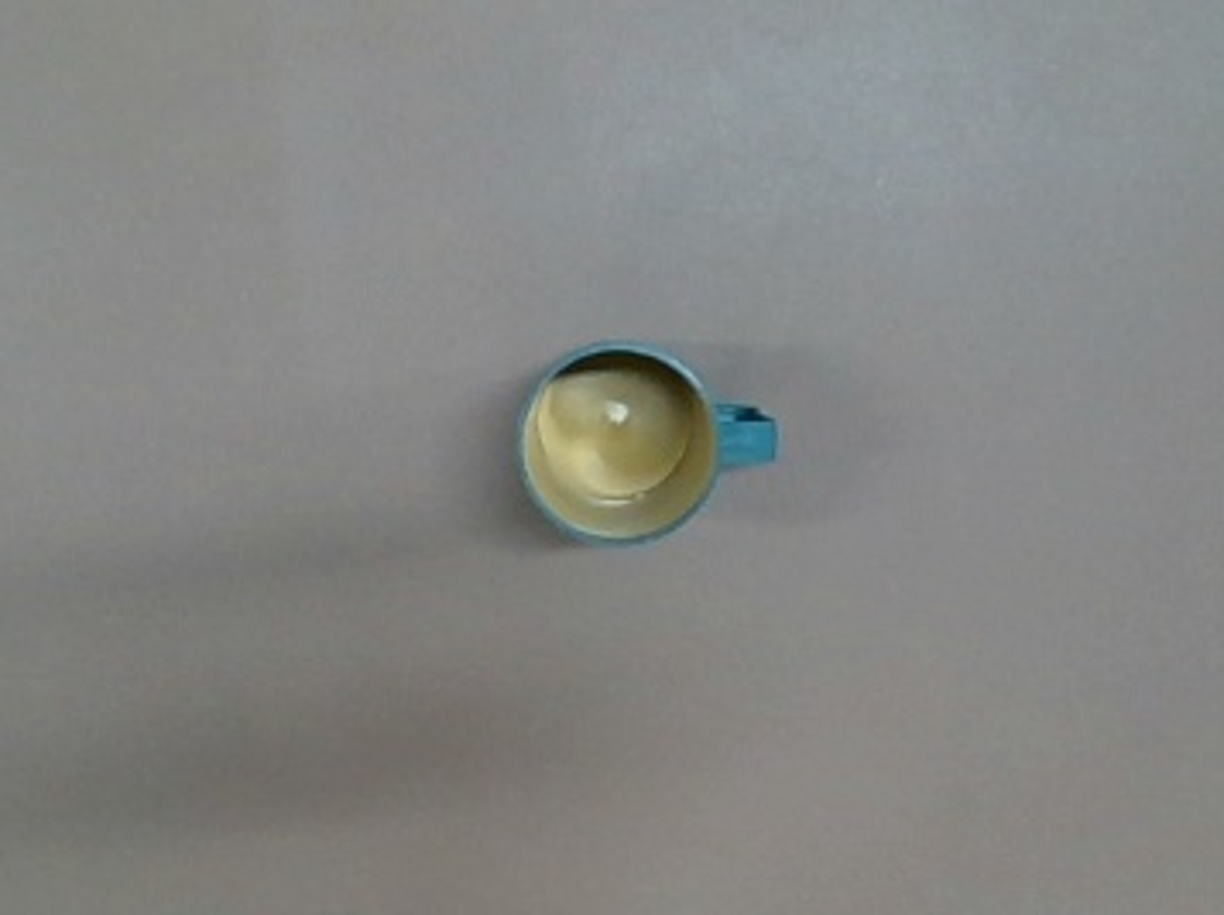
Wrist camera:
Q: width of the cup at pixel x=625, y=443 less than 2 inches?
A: no
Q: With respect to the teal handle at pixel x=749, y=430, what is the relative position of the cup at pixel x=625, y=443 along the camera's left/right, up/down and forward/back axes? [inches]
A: left by 2.2 inches, down by 0.2 inches, forward by 0.7 inches
